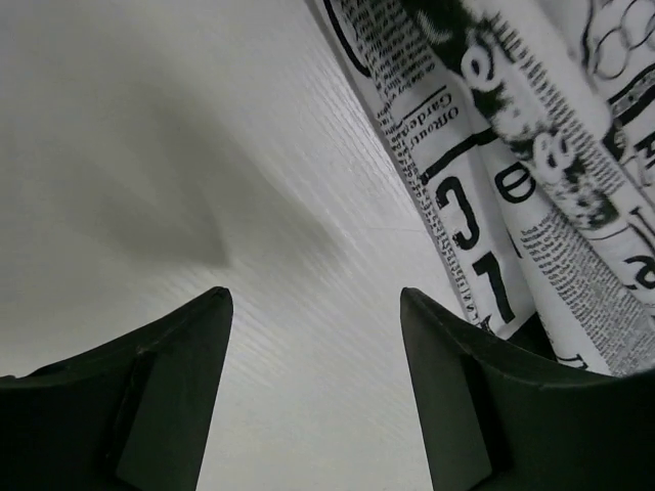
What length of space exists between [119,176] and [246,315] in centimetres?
7.3

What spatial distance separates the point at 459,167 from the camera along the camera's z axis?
6.53 inches

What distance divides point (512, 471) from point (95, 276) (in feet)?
0.465

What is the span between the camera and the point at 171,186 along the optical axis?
0.137 metres

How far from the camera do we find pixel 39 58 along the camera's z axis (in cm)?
11.1

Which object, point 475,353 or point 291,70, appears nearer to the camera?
point 475,353

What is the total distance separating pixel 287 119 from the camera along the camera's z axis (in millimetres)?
138

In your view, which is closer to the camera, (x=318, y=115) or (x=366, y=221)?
(x=318, y=115)

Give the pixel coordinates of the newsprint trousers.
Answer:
(532, 153)

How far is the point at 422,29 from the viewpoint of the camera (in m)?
0.131

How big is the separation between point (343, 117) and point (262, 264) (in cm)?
6.5

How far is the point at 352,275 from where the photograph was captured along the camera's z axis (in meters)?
0.176

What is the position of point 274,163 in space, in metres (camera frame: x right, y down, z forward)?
(-0.020, -0.032, 0.144)

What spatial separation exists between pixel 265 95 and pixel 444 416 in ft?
0.360

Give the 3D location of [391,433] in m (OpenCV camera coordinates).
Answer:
(0.037, 0.109, 0.238)

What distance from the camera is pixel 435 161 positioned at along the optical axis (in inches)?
6.33

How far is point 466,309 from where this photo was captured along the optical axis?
0.207 metres
